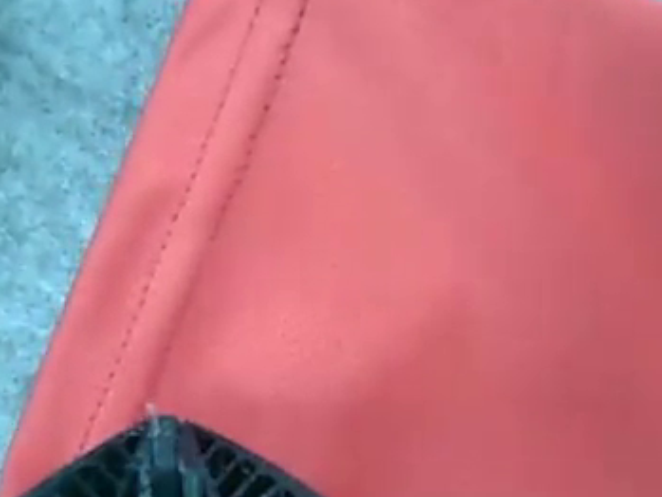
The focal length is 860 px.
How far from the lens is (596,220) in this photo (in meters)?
0.145

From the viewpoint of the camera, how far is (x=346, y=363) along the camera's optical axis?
13.7 cm

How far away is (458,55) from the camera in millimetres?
142

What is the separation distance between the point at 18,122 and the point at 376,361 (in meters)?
0.069

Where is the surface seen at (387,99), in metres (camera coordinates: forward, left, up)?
(0.139, -0.009, 0.023)

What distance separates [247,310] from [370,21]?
0.160 ft

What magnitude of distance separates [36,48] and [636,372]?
0.109m

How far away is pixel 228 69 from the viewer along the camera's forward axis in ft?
0.444

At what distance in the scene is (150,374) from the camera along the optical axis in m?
0.131

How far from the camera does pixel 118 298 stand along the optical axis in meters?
0.131

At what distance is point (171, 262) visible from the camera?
0.433 ft

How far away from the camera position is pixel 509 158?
0.143 meters

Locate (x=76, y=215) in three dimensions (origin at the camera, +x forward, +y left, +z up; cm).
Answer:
(13.6, 4.1, 0.6)

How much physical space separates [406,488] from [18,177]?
0.262 ft

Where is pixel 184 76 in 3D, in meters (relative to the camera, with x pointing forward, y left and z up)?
(0.135, 0.023, 0.027)

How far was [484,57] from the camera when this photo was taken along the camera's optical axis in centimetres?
14.2

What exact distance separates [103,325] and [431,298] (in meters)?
0.052

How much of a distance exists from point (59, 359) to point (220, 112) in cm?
4.6
